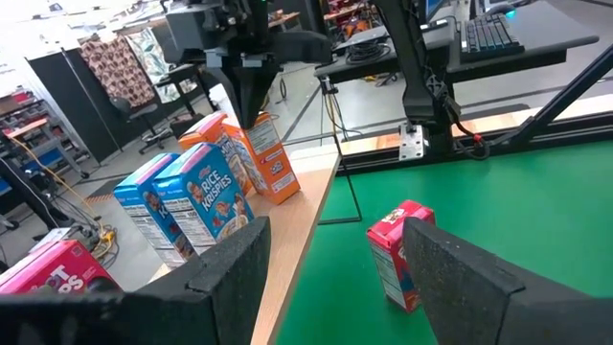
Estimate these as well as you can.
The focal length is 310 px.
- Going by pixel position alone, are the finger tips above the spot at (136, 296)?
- Yes.
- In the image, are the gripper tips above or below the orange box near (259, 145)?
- In the image, the gripper tips are below the orange box near (259, 145).
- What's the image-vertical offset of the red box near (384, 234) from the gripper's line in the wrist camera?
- 12.4 centimeters down in the wrist view.
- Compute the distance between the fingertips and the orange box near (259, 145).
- 30.8 centimeters in a straight line.
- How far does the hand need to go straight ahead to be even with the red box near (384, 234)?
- I'd say 20.6 centimeters.
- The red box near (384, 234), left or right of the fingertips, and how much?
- Maybe 7.3 centimeters to the right.
